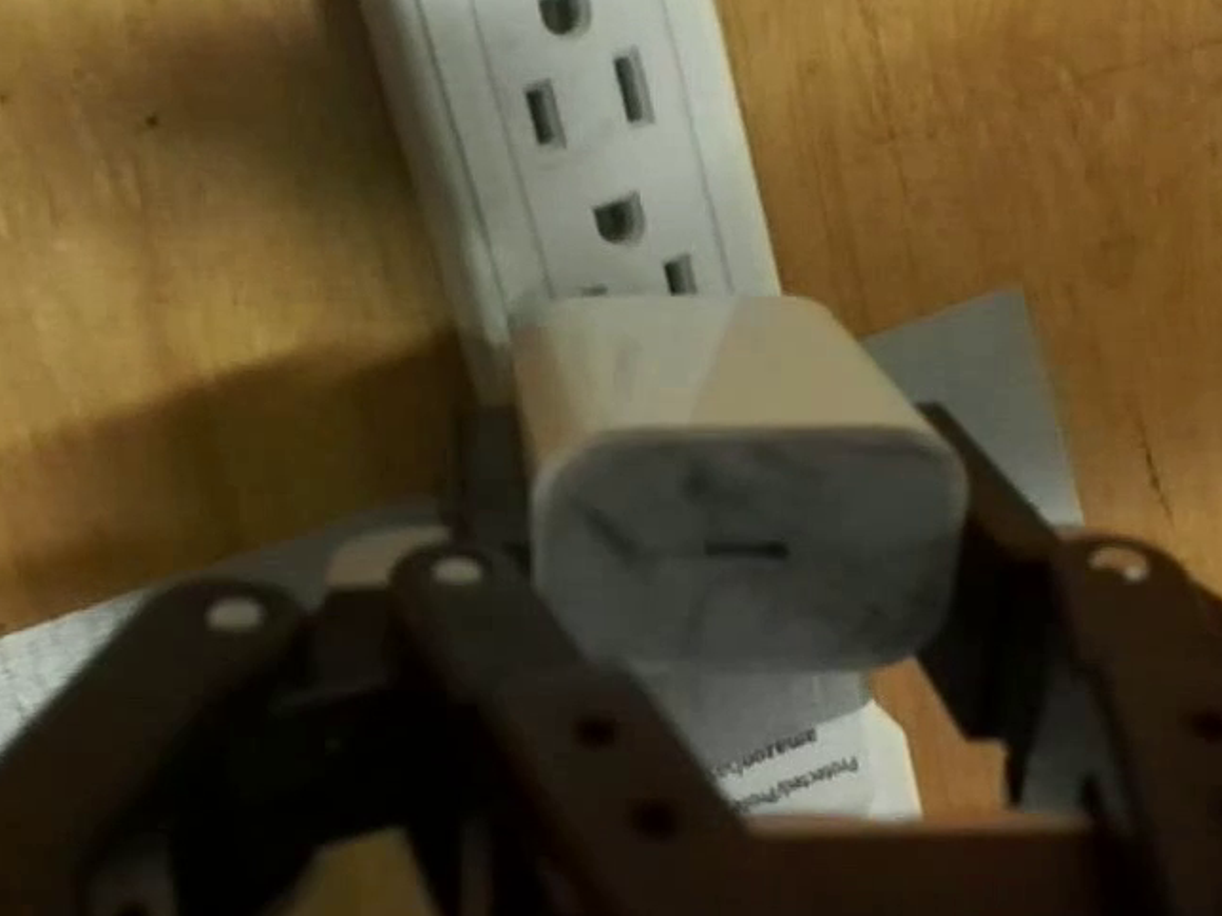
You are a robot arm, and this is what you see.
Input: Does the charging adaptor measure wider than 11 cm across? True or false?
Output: False.
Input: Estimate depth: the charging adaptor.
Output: 14.0 cm.
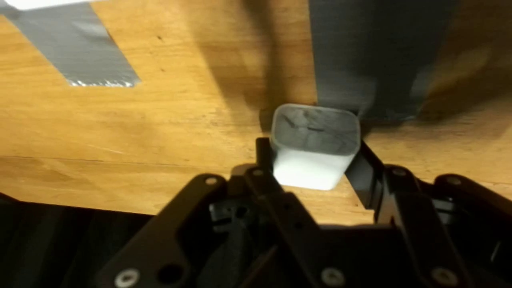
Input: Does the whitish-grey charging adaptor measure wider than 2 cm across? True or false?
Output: True.
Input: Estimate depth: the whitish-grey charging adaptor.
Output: 15.1 cm.
